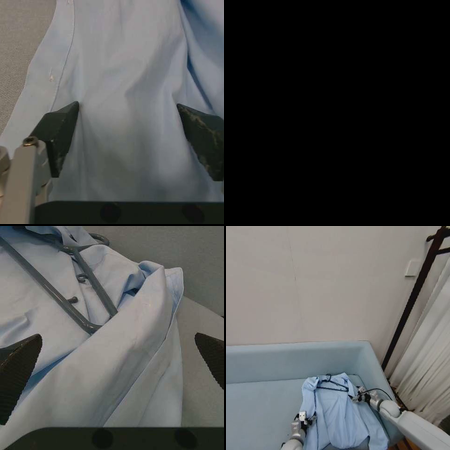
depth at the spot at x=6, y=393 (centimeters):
8.5
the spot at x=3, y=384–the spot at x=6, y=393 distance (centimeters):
0.6
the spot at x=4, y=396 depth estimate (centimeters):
8.3
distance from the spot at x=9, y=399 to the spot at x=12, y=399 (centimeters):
0.3
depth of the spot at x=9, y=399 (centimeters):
8.7
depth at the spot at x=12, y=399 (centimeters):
9.0
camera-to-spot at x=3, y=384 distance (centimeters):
8.1
